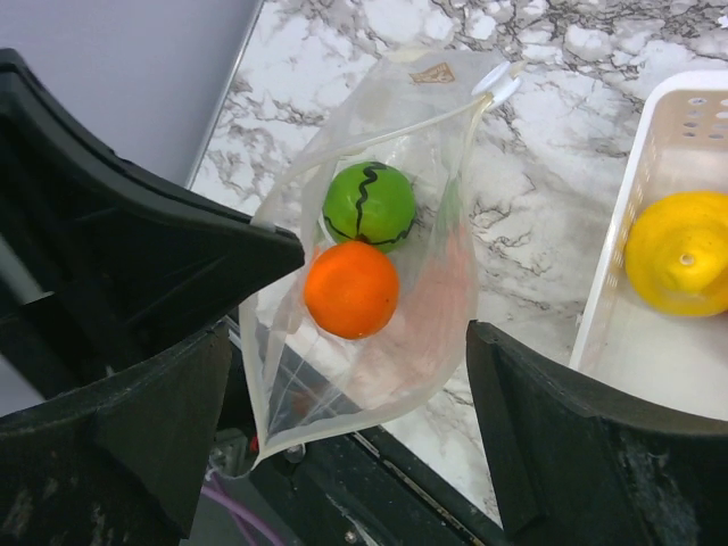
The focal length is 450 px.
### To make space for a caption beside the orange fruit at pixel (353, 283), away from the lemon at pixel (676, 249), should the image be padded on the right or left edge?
left

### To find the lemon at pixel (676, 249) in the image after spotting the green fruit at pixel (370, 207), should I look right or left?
right

